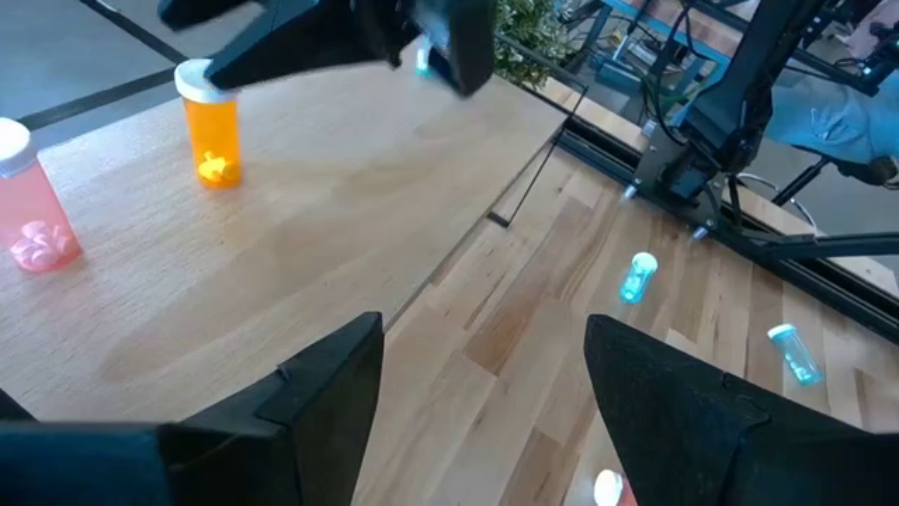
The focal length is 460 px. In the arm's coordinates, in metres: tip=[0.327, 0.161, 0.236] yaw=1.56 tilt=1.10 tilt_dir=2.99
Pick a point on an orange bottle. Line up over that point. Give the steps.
Orange bottle: at (211, 104)
Where the gripper would land: (407, 471)
Gap right in the picture ≈ -0.116 m
Gap up in the picture ≈ 0.137 m
Picture right, in the arm's axes = (cos(yaw), sin(yaw)) = (cos(1.56), sin(1.56)) = (0.011, 1.000)
Picture up, in the arm's axes = (-sin(yaw), cos(yaw)) = (-1.000, 0.011)
Move = gap right × picture right + gap up × picture up = -0.116 × (0.011, 1.000) + 0.137 × (-1.000, 0.011) = (-0.138, -0.114) m
New position = tip + move = (0.327, 0.161) + (-0.138, -0.114) = (0.189, 0.047) m
Distance to move = √((-0.138)² + (-0.114)²) = 0.179 m
Lined up already (within 0.02 m)? 0.179 ≥ 0.02, so no
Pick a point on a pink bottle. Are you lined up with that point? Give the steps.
Pink bottle: at (38, 239)
Where the gripper would land: (407, 471)
Gap right in the picture ≈ -0.162 m
Gap up in the picture ≈ 0.067 m
Picture right, in the arm's axes = (cos(yaw), sin(yaw)) = (cos(1.56), sin(1.56)) = (0.011, 1.000)
Picture up, in the arm's axes = (-sin(yaw), cos(yaw)) = (-1.000, 0.011)
Move = gap right × picture right + gap up × picture up = -0.162 × (0.011, 1.000) + 0.067 × (-1.000, 0.011) = (-0.069, -0.161) m
New position = tip + move = (0.327, 0.161) + (-0.069, -0.161) = (0.258, 0.000) m
Distance to move = √((-0.069)² + (-0.161)²) = 0.175 m
Lined up (within 0.02 m)? 0.175 ≥ 0.02, so no
